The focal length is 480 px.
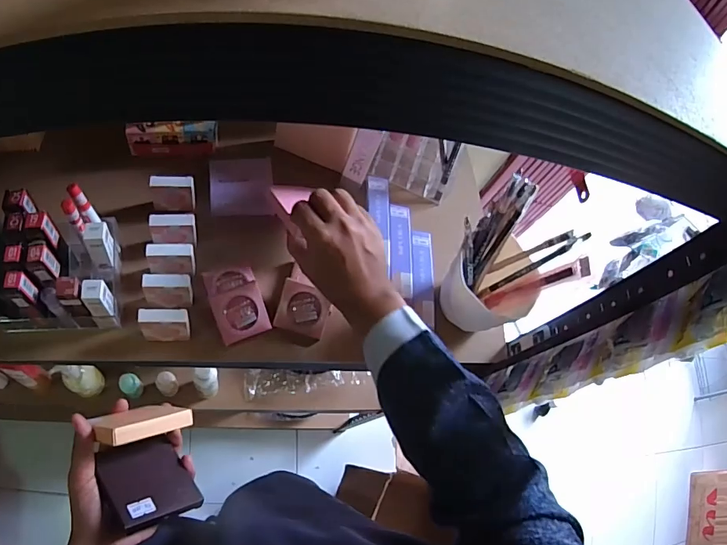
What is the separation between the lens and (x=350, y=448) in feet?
4.121

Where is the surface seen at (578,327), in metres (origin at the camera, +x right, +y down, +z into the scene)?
(0.219, 0.043, 0.449)

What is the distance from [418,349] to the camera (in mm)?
409

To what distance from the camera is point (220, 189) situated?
54.3cm

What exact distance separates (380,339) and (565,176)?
36.71 inches

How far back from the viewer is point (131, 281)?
487mm

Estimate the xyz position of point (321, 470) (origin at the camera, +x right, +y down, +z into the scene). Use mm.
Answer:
(-100, 543, 1251)

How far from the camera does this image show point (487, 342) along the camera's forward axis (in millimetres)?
566

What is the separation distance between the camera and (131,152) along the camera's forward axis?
535 millimetres

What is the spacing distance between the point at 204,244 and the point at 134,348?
140 mm

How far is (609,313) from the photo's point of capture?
406mm

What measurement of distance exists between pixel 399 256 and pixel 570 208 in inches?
30.33

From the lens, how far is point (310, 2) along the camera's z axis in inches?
4.69

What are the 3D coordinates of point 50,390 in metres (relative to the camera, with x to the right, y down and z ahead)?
(-0.589, 0.214, 0.754)

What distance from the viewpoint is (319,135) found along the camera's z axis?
22.67 inches
